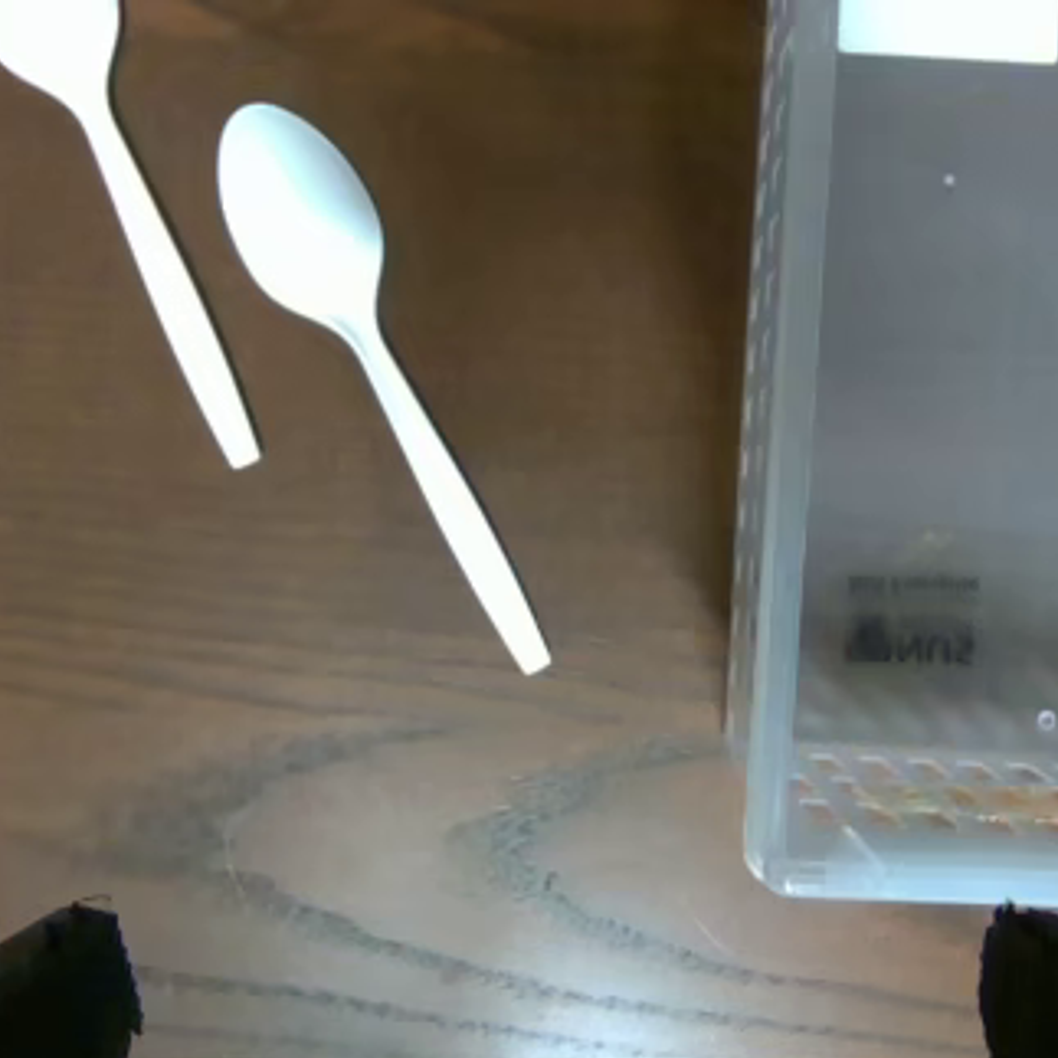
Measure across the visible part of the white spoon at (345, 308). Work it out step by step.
Physical size ≈ 16.8 cm
Opposite edges: (245, 107), (528, 672)
Size in the image = √((528 - 245)² + (672 - 107)²) = 632 px
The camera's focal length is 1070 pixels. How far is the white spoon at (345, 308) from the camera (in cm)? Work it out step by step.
Depth = focal length × physical size / size in the image = 1070 × 16.8 / 632 = 28.4 cm
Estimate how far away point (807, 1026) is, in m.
0.303
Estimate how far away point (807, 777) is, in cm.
26.7
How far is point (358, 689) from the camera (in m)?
0.292
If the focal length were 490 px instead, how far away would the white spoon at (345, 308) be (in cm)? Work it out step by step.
Depth = focal length × physical size / size in the image = 490 × 16.8 / 632 = 13.0 cm
